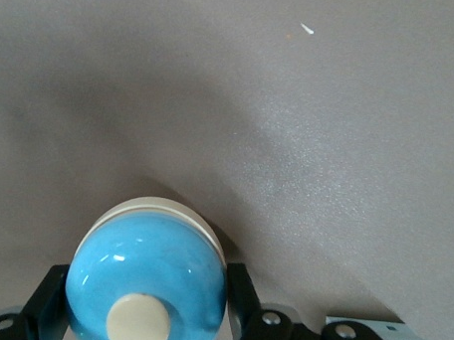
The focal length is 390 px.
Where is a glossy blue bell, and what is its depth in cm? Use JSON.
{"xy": [147, 292], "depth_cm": 12.1}
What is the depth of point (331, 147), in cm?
16.5
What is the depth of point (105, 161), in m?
0.17
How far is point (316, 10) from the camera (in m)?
0.16
